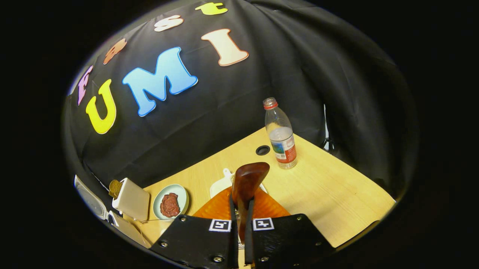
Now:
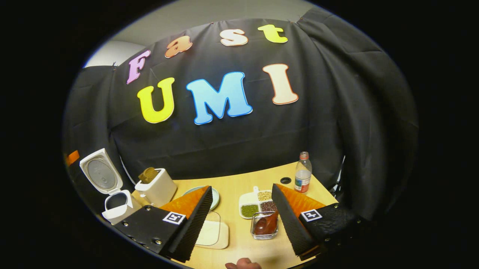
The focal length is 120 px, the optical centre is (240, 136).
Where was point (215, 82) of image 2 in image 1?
[150, 66]
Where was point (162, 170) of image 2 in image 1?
[125, 180]
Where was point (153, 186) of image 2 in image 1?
[121, 199]
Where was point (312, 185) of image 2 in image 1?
[300, 148]
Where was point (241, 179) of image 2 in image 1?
[210, 164]
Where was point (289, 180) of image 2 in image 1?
[267, 148]
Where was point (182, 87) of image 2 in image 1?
[119, 84]
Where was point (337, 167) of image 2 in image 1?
[320, 121]
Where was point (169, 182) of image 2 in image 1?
[138, 191]
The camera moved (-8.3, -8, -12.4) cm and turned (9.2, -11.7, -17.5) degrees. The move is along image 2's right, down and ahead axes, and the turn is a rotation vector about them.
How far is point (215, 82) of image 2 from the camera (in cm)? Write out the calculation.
In image 1: (150, 66)
Lens distortion: too large to triangulate
Estimated depth ~ 63.0 cm
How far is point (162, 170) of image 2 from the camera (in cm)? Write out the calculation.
In image 1: (125, 180)
Lens distortion: too large to triangulate
Estimated depth ~ 50.5 cm
